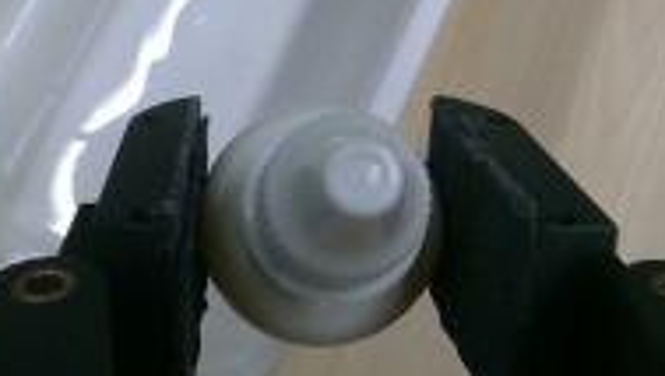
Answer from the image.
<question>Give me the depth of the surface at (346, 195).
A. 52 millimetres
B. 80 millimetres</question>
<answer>B</answer>
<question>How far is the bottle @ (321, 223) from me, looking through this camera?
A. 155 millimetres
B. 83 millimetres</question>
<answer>B</answer>
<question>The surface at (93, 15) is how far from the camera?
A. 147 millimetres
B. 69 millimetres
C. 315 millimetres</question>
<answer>C</answer>
